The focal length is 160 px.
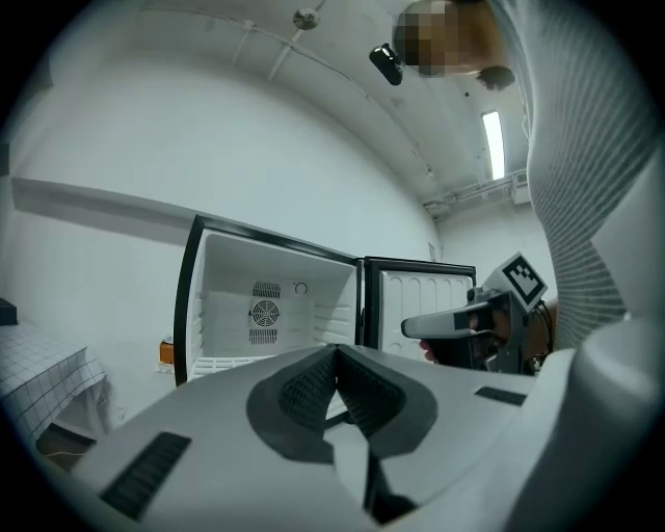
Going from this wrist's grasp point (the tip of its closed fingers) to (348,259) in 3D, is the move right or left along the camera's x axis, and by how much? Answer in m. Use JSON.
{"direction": "right", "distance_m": 0.033}

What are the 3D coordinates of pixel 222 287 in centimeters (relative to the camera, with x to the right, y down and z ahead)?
(-32.3, 6.0, 40.0)

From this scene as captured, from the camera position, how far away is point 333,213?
123.2 cm

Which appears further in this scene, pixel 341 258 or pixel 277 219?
pixel 277 219

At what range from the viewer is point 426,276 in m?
0.426

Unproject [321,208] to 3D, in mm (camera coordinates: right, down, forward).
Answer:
(-94, -450, 1162)

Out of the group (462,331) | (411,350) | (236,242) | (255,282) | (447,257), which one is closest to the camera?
(462,331)

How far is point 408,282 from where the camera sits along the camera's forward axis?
420 millimetres

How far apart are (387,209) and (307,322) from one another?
1759mm

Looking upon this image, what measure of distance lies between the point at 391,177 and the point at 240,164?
2.137 meters

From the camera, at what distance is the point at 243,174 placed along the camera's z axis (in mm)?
802

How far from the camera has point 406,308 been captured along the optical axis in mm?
403

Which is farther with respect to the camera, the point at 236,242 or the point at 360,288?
the point at 360,288

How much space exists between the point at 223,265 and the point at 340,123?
218.5 centimetres

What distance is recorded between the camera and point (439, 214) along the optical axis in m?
3.242

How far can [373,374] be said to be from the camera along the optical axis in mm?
69

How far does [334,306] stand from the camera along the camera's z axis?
47.9cm

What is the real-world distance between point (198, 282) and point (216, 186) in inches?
30.88

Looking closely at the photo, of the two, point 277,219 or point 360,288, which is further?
point 277,219

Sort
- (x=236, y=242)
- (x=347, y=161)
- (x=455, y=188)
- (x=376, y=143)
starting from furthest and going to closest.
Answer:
(x=455, y=188), (x=376, y=143), (x=347, y=161), (x=236, y=242)

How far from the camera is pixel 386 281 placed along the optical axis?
40.3cm

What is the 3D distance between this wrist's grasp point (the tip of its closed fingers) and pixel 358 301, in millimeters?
334

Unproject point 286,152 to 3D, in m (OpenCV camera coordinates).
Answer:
(-0.362, -0.873, 1.011)

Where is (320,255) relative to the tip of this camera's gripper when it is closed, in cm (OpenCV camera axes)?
(-4.0, -8.1, 26.7)

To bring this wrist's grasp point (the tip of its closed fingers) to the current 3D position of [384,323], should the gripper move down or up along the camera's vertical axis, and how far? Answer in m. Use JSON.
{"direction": "down", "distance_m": 0.096}

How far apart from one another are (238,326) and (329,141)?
5.785 feet

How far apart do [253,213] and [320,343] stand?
784 mm
